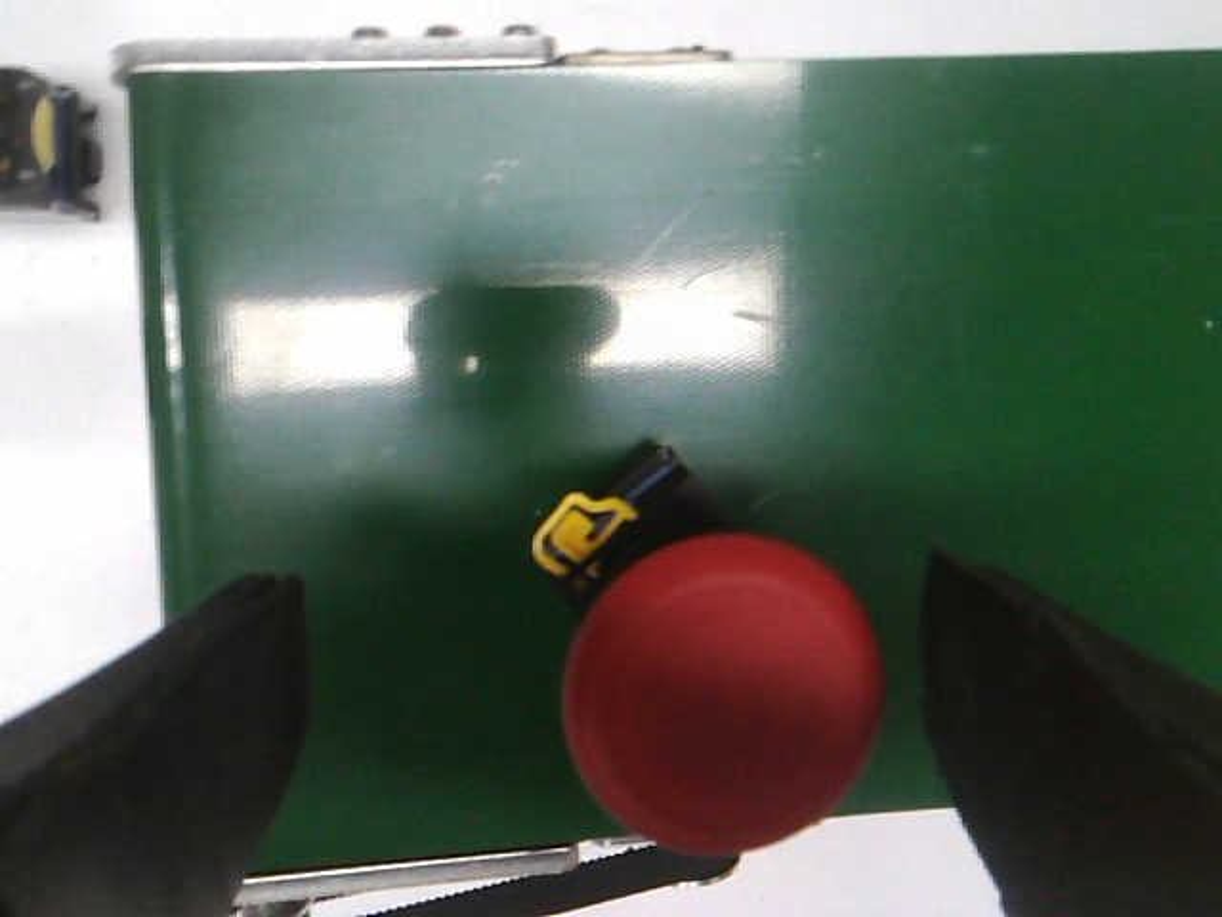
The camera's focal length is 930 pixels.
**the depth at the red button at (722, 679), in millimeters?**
129 mm

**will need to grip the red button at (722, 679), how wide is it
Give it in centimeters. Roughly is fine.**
5 cm

